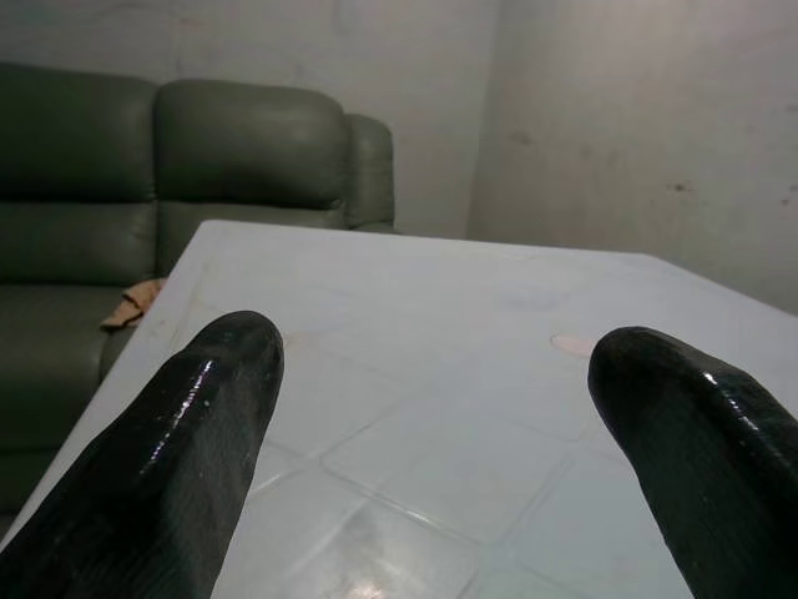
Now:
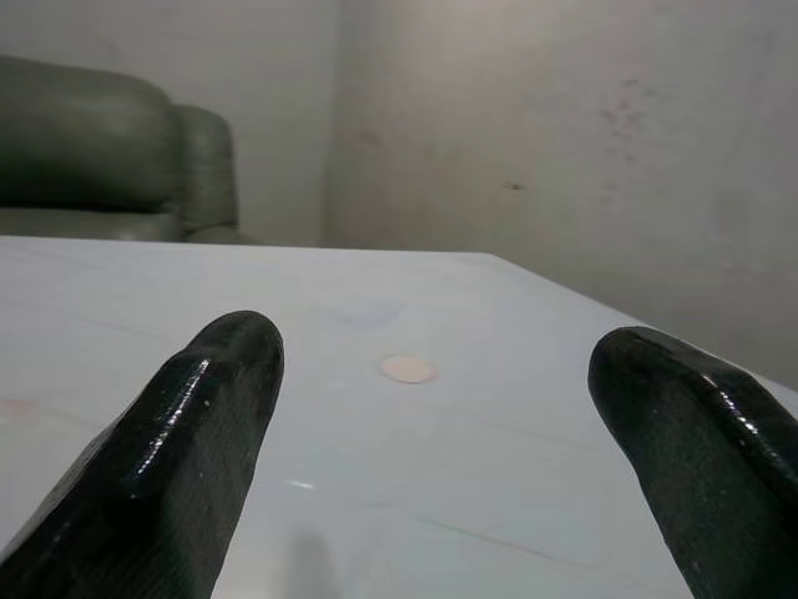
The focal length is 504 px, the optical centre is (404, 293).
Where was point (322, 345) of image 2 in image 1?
[498, 321]
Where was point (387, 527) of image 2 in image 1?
[575, 458]
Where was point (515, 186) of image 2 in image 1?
[677, 187]
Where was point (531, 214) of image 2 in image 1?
[694, 215]
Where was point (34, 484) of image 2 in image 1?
[313, 393]
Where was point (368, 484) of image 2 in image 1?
[555, 427]
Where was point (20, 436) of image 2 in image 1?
[294, 362]
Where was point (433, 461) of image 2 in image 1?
hidden
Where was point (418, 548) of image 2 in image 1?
[604, 477]
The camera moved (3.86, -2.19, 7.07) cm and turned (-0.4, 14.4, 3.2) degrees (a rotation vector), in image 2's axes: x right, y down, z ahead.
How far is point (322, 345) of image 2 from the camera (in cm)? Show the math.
Same point in image 1: (498, 321)
Lens distortion: small
Without the rotation = (498, 321) rotated by (0.4, -14.4, -3.2) degrees = (372, 315)
Disparity in x = 372 - 322 = 50 px
Pixels from centre = 372 - 404 = -32 px
Depth = (focal length * move right - pixels from centre * move ahead) / disparity = (504 * 3.86 - (-32) * 7.07) / 50 = (1945.44 - (-226.24)) / 50 = 2171.68 / 50 = 43.4 cm
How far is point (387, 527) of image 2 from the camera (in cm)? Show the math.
Same point in image 1: (575, 458)
Lens distortion: small
Without the rotation = (575, 458) rotated by (0.4, -14.4, -3.2) degrees = (450, 440)
Disparity in y = 440 - 527 = -87 px
Pixels from centre = 440 - 293 = 147 px
Depth = (focal length * move down - pixels from centre * move ahead) / disparity = (504 * (-2.19) - 147 * 7.07) / (-87) = (-1103.76 - 1039.29) / (-87) = -2143.05 / (-87) = 24.6 cm
